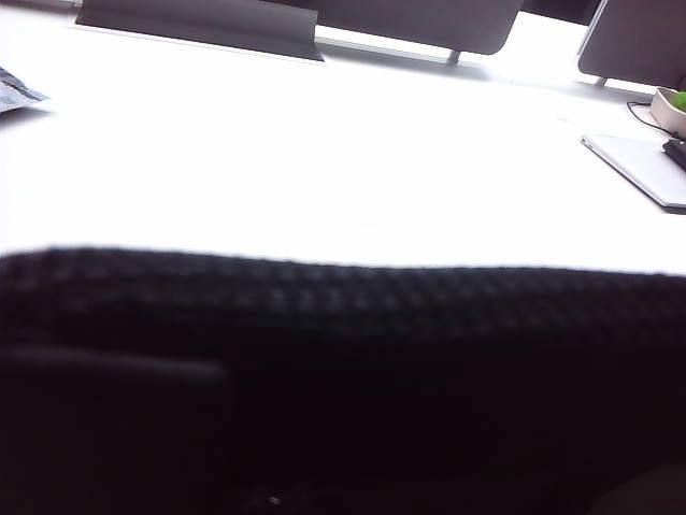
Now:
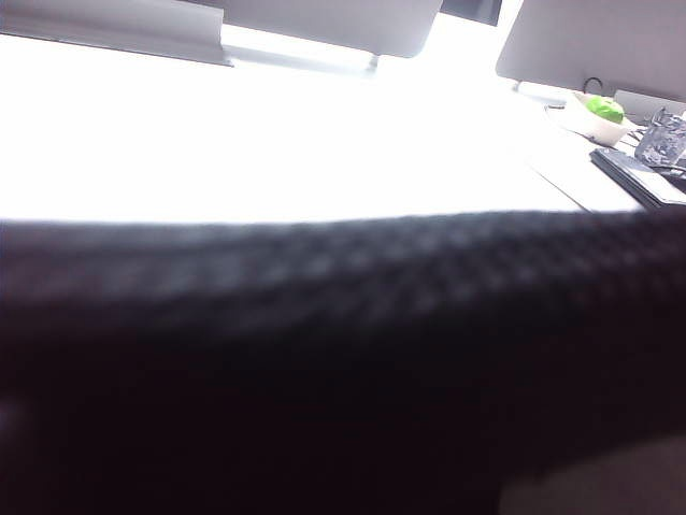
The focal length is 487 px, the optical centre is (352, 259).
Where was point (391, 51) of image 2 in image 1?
[471, 48]
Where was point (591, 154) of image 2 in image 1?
[665, 146]
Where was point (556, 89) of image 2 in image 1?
[645, 87]
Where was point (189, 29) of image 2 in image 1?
[287, 29]
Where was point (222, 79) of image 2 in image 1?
[310, 71]
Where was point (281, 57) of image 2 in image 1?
[366, 53]
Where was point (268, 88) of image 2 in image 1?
[349, 79]
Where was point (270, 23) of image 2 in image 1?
[357, 22]
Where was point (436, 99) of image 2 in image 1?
[510, 93]
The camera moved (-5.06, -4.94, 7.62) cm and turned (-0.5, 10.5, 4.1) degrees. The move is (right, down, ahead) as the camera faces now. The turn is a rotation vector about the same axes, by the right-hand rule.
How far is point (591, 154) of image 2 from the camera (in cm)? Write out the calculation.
Match in image 1: (665, 146)
Lens distortion: small
With the camera's turn undone = (665, 146) rotated by (0.5, -10.5, -4.1) degrees = (544, 135)
Shift in x = 544 − 591 = -47 px
Pixels from centre = 544 − 352 = 192 px
Depth = (focal length × move right − pixels from centre × move ahead) ÷ shift = (487 × (-5.06) − 192 × 7.62) ÷ (-47) = (-2464.22 − 1463.04) ÷ (-47) = -3927.26 ÷ (-47) = 83.6 cm
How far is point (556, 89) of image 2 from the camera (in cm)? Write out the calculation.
Match in image 1: (645, 87)
Lens distortion: small
With the camera's turn undone = (645, 87) rotated by (0.5, -10.5, -4.1) degrees = (523, 81)
Shift in x = 523 − 556 = -33 px
Pixels from centre = 523 − 352 = 171 px
Depth = (focal length × move right − pixels from centre × move ahead) ÷ shift = (487 × (-5.06) − 171 × 7.62) ÷ (-33) = (-2464.22 − 1303.02) ÷ (-33) = -3767.24 ÷ (-33) = 114.2 cm
